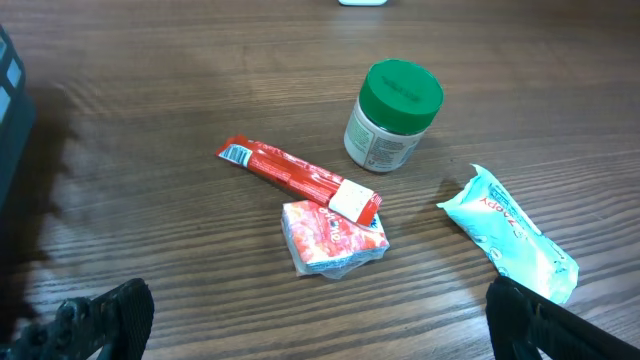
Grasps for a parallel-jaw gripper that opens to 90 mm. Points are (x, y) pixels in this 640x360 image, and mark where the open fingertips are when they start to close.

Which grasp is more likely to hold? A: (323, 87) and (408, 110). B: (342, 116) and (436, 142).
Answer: B

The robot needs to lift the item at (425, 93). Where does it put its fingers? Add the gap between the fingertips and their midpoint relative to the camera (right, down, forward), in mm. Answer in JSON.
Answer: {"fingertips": [[348, 91], [437, 133]], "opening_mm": 86, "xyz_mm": [62, -60, 285]}

